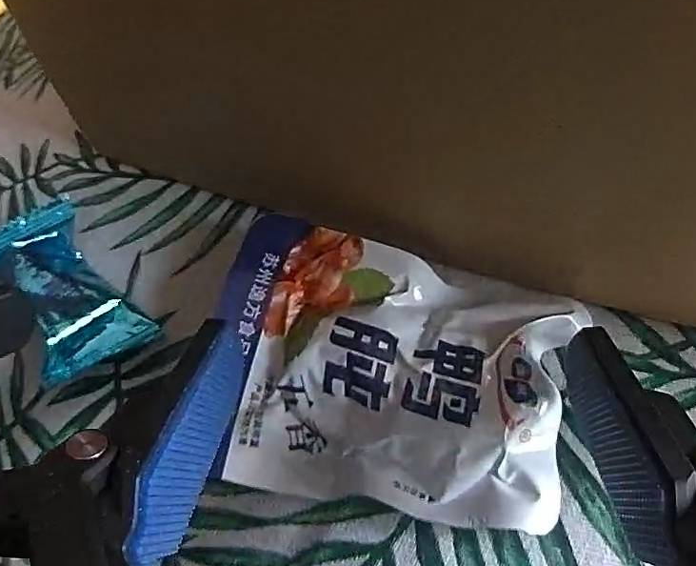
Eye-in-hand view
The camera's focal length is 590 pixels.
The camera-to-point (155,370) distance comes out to 15.4cm.
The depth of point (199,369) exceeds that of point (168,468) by 2.0cm.
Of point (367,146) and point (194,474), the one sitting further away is point (367,146).
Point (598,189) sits 9.9cm from the camera.
